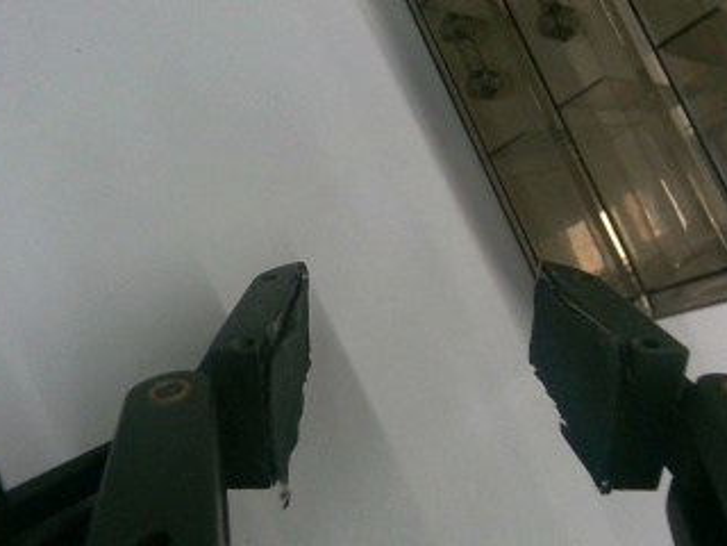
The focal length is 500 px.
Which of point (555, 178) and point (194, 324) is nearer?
point (194, 324)

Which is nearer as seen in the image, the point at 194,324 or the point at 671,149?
the point at 194,324

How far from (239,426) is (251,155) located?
3.63 inches

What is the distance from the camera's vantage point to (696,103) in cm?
15.1

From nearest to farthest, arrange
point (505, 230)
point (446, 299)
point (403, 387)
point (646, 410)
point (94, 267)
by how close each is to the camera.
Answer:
point (646, 410)
point (94, 267)
point (403, 387)
point (446, 299)
point (505, 230)

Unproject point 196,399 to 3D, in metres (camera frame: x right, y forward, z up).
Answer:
(-0.021, 0.063, -0.016)

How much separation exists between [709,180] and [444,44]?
4.41 inches

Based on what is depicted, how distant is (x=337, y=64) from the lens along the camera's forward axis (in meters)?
0.173

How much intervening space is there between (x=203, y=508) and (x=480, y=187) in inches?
6.63

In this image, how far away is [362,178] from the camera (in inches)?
6.39

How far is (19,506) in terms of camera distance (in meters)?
0.056

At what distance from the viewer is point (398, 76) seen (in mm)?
189

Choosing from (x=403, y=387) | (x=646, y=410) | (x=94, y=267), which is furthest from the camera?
(x=403, y=387)

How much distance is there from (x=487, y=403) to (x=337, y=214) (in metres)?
0.079

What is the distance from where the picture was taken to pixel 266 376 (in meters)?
0.068

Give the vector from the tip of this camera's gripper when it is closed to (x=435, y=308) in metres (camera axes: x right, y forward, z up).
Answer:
(0.011, 0.050, -0.005)

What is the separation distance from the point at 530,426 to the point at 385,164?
10.4cm

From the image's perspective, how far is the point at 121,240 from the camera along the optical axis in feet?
0.376

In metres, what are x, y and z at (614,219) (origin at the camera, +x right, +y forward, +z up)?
(0.089, 0.172, 0.019)

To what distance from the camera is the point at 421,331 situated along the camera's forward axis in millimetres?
156

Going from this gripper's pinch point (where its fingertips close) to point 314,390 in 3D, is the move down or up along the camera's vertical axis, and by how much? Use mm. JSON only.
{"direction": "down", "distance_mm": 24}

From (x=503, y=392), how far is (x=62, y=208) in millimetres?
139

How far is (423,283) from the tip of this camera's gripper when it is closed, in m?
0.051

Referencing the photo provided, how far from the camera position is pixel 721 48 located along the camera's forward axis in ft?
0.472

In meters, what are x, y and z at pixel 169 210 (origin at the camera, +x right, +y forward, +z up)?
(-0.048, 0.123, 0.015)

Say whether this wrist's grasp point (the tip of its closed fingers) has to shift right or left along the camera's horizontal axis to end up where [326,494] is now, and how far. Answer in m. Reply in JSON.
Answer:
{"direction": "left", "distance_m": 0.022}

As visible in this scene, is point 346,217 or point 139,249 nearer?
point 139,249
